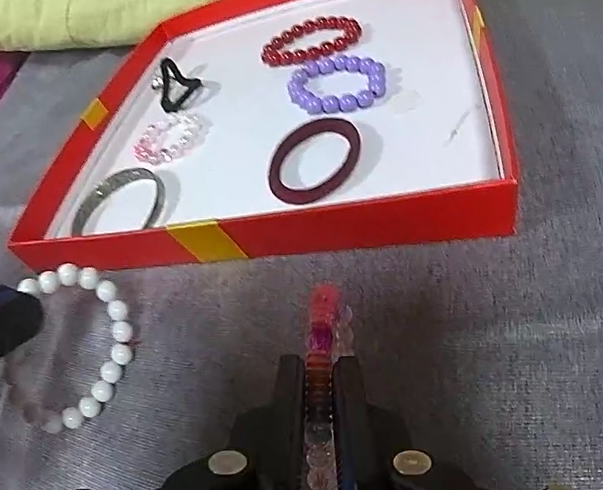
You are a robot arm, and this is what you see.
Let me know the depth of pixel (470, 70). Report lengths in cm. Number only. 23.8
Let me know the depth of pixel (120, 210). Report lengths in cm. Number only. 26.1
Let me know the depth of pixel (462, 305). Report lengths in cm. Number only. 16.2
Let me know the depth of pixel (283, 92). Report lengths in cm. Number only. 27.8
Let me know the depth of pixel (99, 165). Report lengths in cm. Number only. 30.5
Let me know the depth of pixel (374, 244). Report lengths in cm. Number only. 18.7
